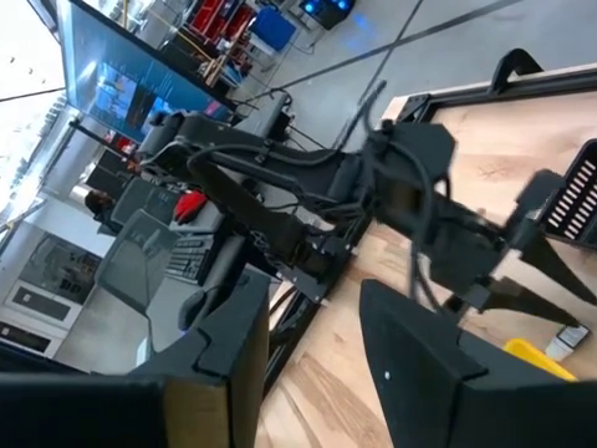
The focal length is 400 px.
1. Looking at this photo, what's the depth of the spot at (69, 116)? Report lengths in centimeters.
The camera is separated from the spot at (69, 116) by 400.1 centimeters.
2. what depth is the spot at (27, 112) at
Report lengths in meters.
The distance from the camera to the spot at (27, 112) is 3.768 meters.
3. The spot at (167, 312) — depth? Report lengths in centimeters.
Relative to the camera, the spot at (167, 312) sits at a depth of 123.5 centimeters.
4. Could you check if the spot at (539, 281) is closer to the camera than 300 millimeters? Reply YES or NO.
NO.
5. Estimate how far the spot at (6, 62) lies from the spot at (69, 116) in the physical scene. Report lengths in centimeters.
The estimated distance from the spot at (6, 62) to the spot at (69, 116) is 73.5 centimeters.
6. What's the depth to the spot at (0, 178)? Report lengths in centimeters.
The z-distance from the camera to the spot at (0, 178) is 368.1 centimeters.
